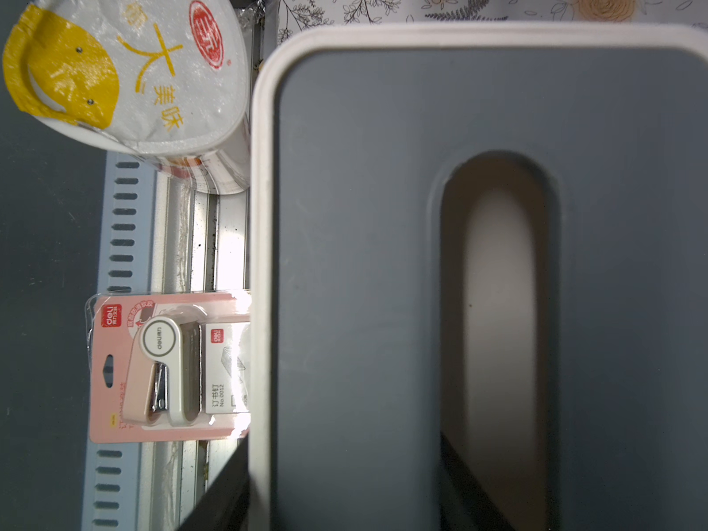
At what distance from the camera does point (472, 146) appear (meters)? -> Point (472, 146) sits about 0.076 meters away.
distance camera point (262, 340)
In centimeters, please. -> 7.2 centimeters.
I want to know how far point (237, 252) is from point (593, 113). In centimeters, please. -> Looks like 20.4 centimeters.
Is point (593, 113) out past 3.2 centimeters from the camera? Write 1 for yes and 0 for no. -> 1
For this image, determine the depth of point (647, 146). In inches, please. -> Maybe 3.2 inches.
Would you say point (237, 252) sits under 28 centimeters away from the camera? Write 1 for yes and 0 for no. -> 1
